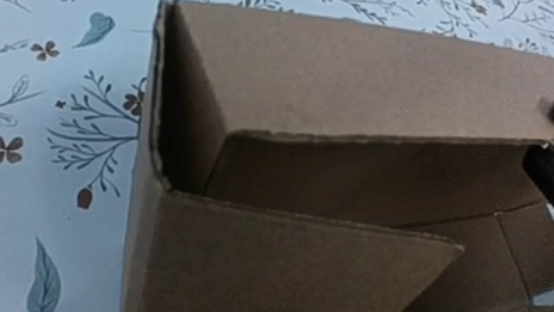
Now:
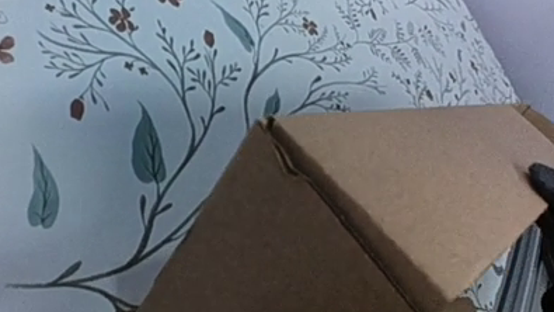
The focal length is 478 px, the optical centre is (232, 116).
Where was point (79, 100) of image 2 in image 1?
[87, 189]
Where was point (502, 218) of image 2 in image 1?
moved
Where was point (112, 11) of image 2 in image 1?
[128, 97]
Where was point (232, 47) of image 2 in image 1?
hidden
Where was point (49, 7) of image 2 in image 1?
[60, 104]
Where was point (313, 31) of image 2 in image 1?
hidden
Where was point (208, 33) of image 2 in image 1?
hidden
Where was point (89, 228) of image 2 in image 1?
out of view
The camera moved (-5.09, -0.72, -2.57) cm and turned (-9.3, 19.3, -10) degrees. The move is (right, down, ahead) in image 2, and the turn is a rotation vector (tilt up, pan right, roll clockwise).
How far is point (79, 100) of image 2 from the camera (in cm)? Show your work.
Same point in image 1: (87, 189)
Lens distortion: too large to triangulate
Depth by eye ≈ 16.5 cm
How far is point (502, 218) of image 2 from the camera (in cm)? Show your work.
Same point in image 1: it moved, so can't triangulate
Depth by eye ≈ 9.9 cm
